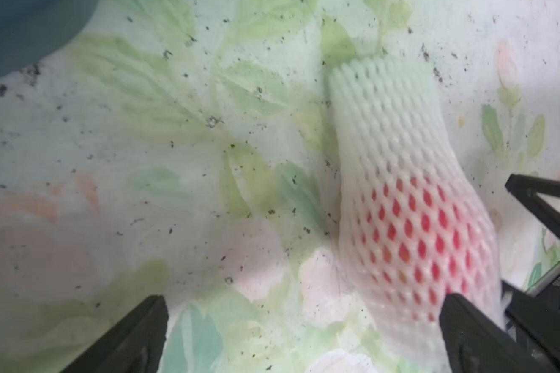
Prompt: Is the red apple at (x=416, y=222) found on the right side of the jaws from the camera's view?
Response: yes

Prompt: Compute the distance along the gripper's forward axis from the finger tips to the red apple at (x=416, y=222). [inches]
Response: 1.7

